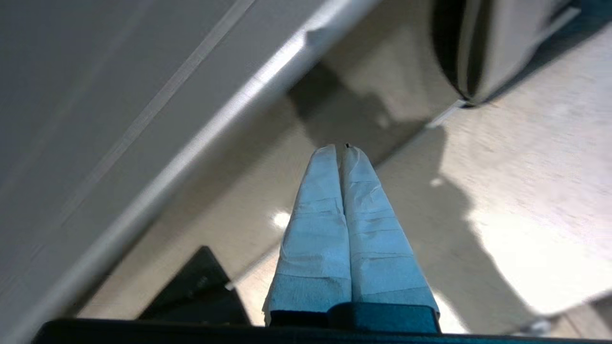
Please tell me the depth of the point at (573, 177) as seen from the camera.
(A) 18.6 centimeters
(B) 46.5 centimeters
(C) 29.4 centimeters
C
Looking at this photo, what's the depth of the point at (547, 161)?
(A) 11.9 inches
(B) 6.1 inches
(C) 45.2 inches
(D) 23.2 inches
A
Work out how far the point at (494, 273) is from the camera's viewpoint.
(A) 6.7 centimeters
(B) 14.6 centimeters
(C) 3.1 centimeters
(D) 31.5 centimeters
D
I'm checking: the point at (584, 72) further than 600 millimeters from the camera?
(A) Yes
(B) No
B
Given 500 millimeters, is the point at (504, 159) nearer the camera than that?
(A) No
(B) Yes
B
